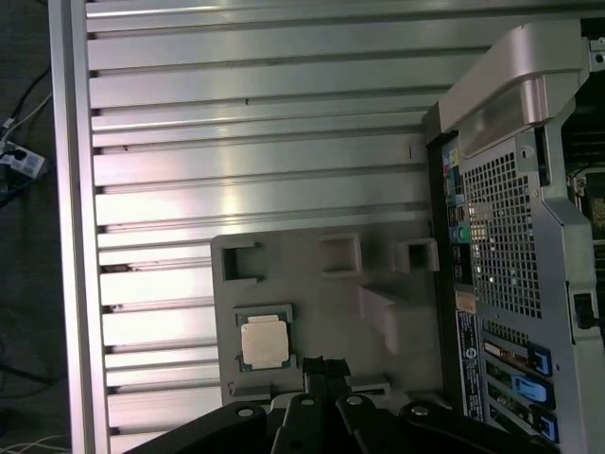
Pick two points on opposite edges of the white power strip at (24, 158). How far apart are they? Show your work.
Actual size ≈ 7.3 cm
Opposite edges: (18, 172), (28, 150)
Size in the image = sqrt((28 - 18)^2 + (172 - 150)^2) = 24 px
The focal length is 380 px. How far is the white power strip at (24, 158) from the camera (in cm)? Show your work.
Depth = focal length * actual size / size in the image = 380 * 7.3 / 24 = 115.6 cm
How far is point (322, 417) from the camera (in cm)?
10.2
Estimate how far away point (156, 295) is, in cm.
36.8
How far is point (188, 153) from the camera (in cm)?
37.4
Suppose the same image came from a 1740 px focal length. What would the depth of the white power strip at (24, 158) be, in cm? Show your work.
Depth = focal length * actual size / size in the image = 1740 * 7.3 / 24 = 529.2 cm
